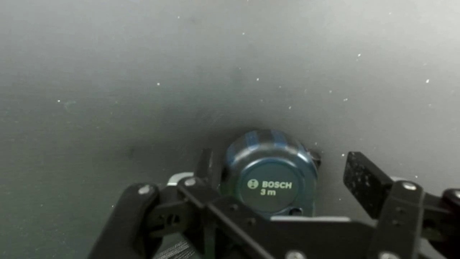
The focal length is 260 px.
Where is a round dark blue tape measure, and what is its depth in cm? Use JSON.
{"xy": [271, 176], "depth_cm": 15.5}
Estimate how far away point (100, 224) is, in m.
0.202
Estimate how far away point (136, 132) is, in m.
0.183
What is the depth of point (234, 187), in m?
0.157
